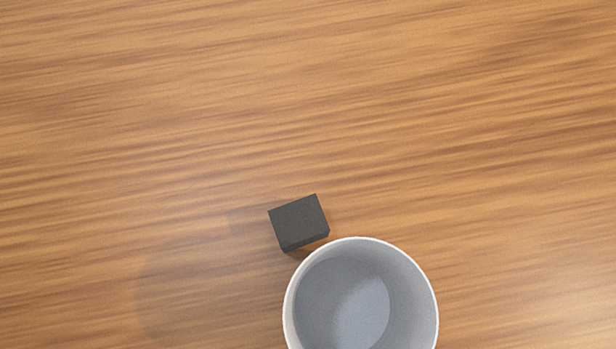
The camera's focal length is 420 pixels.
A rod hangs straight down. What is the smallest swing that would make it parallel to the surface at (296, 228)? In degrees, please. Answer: 90
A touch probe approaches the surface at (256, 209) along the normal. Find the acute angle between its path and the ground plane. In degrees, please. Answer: 90
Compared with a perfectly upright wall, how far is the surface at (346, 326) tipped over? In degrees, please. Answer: 90
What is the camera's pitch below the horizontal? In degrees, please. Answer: 75
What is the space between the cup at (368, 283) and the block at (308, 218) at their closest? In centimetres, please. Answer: 1.4
